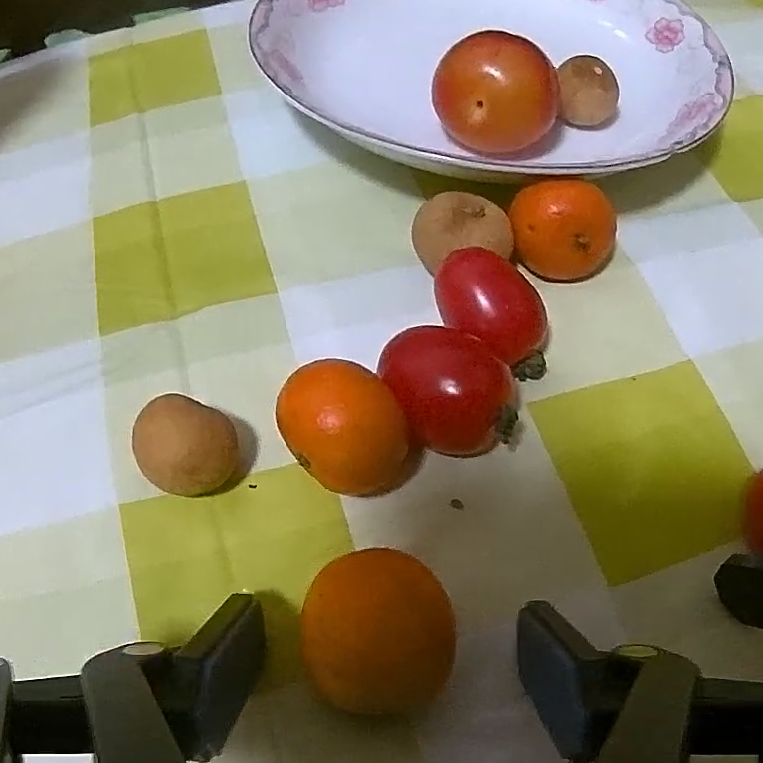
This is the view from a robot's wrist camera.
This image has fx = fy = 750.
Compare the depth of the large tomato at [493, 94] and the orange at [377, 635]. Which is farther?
The farther one is the large tomato.

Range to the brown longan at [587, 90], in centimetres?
Looks like 24.0 cm.

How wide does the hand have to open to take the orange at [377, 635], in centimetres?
It's about 3.1 cm across.

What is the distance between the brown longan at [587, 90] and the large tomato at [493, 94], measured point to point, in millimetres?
44 mm

